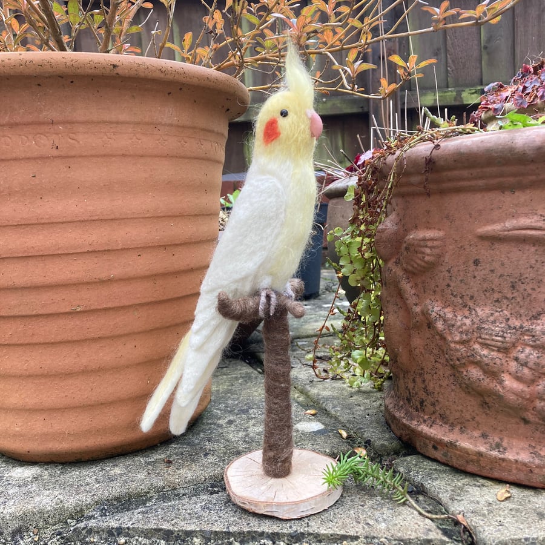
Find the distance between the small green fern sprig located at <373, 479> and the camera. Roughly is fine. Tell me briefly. Depth: 594mm.
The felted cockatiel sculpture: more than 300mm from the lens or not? Yep.
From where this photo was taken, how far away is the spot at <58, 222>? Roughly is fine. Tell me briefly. The depth is 616mm.
